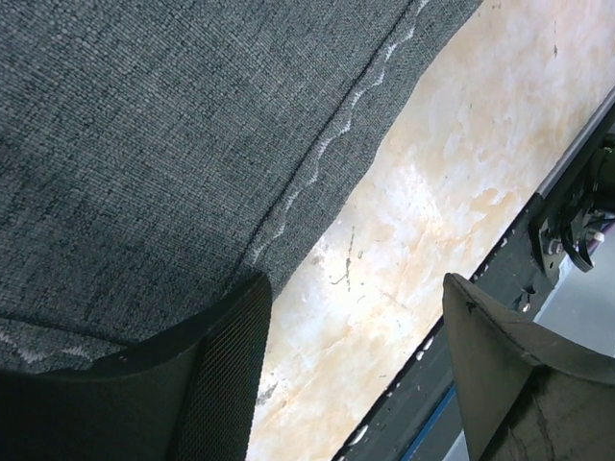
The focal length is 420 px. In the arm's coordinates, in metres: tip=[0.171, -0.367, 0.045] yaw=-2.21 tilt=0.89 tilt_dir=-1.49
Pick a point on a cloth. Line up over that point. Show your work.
Cloth: pixel (168, 125)
Going straight down, the gripper lands at: (306, 259)
Error right in the image ≈ -0.048 m
Error up in the image ≈ 0.056 m
Image right, in the arm's axes = (cos(yaw), sin(yaw)) = (cos(-2.21), sin(-2.21)) = (-0.597, -0.803)
Image up, in the arm's axes = (-sin(yaw), cos(yaw)) = (0.803, -0.597)
Move = error right × image right + error up × image up = -0.048 × (-0.597, -0.803) + 0.056 × (0.803, -0.597) = (0.074, 0.005) m
Target = tip + move = (0.171, -0.367) + (0.074, 0.005) = (0.245, -0.362) m
Length of the move = √(0.074² + 0.005²) = 0.074 m
Lined up before moving (within 0.02 m)? 0.074 ≥ 0.02, so no
